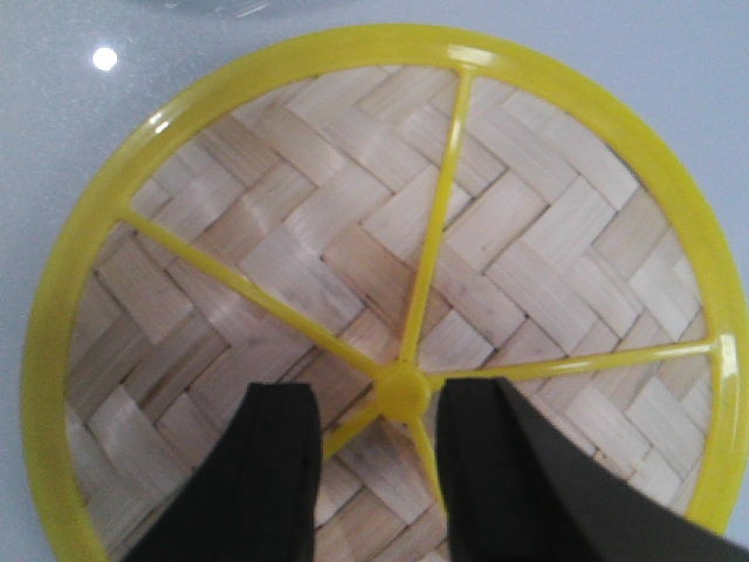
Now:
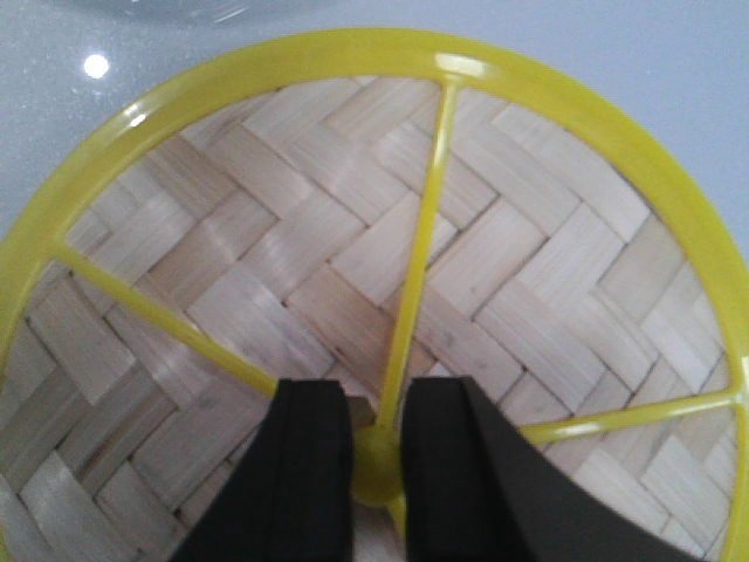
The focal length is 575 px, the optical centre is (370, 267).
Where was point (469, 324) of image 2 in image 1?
[480, 278]
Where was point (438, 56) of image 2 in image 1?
[456, 49]
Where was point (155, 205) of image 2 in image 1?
[209, 175]
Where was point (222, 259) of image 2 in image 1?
[268, 221]
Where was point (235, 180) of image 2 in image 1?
[278, 153]
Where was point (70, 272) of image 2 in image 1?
[135, 232]
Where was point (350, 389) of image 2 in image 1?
[377, 330]
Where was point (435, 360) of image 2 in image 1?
[451, 307]
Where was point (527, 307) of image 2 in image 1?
[530, 264]
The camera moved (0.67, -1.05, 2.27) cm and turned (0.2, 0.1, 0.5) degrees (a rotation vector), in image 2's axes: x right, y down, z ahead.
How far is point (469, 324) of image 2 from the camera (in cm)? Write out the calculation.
Same point in image 1: (480, 278)
Lens distortion: small
With the camera's turn undone = (480, 278) rotated by (-0.2, -0.1, -0.5) degrees = (479, 279)
Parallax in y = 279 − 324 = -45 px
Pixels from centre = 279 − 267 = 12 px
Depth = (focal length × move down − pixels from centre × move ahead) / parallax = (575 × (-1.05) − 12 × 2.27) / (-45) = (-603.75 − 27.24) / (-45) = -630.99 / (-45) = 14.0 cm
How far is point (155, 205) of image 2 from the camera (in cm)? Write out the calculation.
Same point in image 1: (209, 175)
Lens distortion: small
With the camera's turn undone = (209, 175) rotated by (-0.2, -0.1, -0.5) degrees = (207, 178)
Parallax in x = 207 − 155 = 52 px
Pixels from centre = 207 − 370 = -163 px
Depth = (focal length × move right − pixels from centre × move ahead) / parallax = (575 × 0.67 − (-163) × 2.27) / 52 = (385.25 − (-370.01)) / 52 = 755.26 / 52 = 14.5 cm
